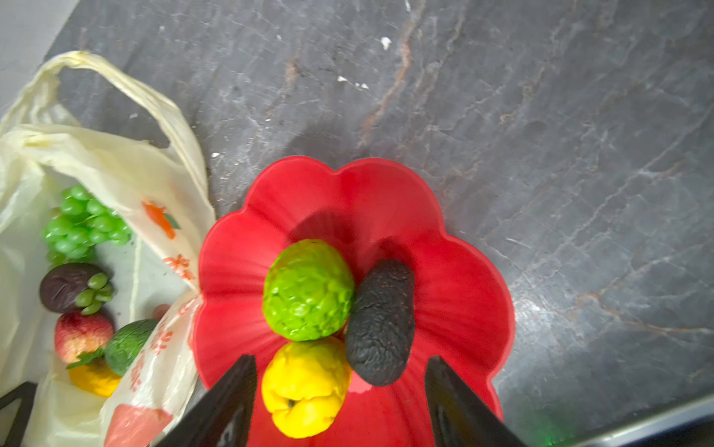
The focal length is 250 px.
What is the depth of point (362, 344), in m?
0.173
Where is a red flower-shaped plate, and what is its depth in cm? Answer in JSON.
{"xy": [368, 207], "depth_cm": 20.5}
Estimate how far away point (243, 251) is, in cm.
24.0
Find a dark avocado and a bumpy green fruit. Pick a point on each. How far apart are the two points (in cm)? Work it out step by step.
Dark avocado: pixel (380, 326), depth ≈ 17.1 cm
Bumpy green fruit: pixel (308, 291), depth ≈ 16.8 cm
Difference across the image ≈ 5.4 cm
Depth difference = 17.1 − 16.8 = 0.3 cm
Distance = √(difference across the image² + depth difference²) = √(5.4² + 0.3²) = 5.4 cm
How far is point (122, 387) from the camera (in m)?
0.229
